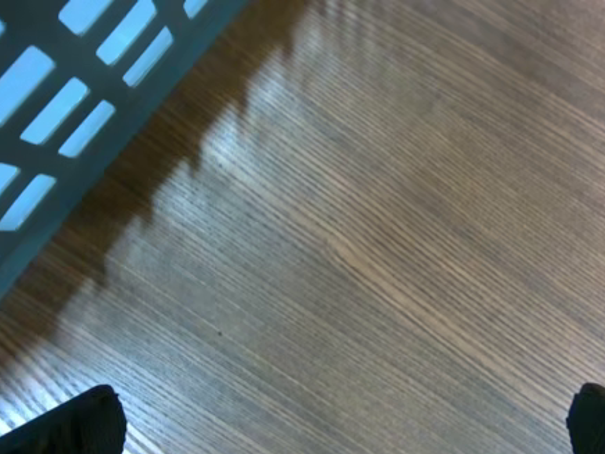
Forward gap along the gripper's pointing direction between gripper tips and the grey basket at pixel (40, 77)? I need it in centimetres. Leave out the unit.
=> 7.8
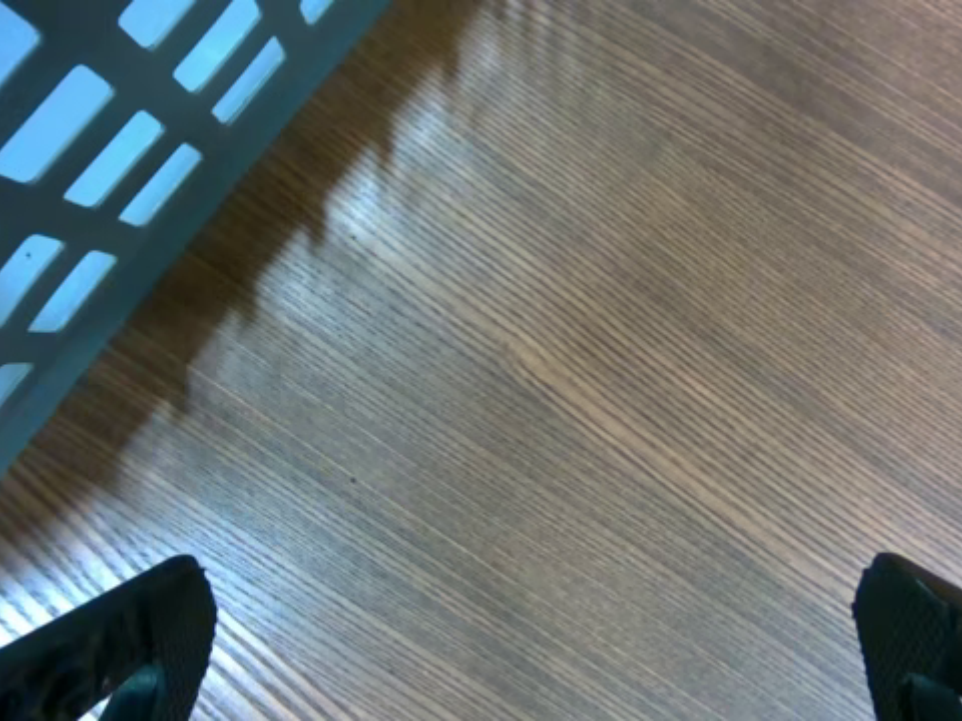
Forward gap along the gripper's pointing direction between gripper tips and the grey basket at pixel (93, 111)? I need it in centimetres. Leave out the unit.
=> 7.5
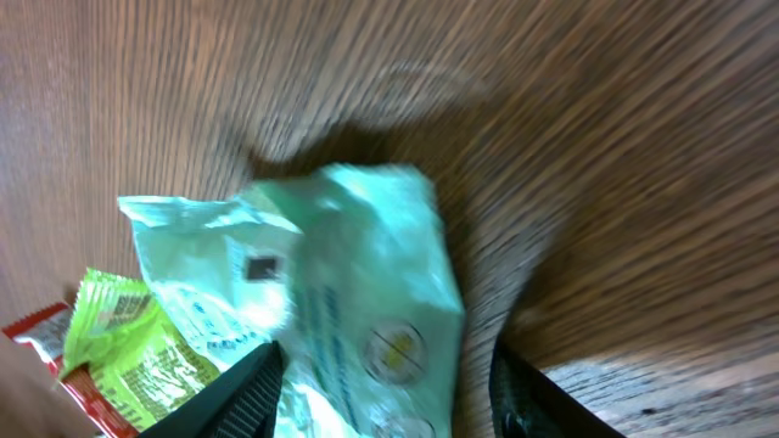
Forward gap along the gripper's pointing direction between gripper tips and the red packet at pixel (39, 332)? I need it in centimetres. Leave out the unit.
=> 10.0
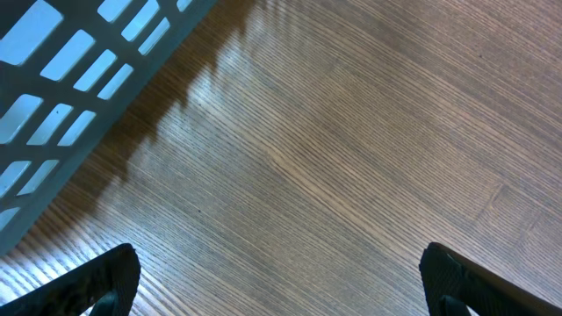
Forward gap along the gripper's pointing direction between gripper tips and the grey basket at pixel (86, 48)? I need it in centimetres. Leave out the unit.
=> 7.7
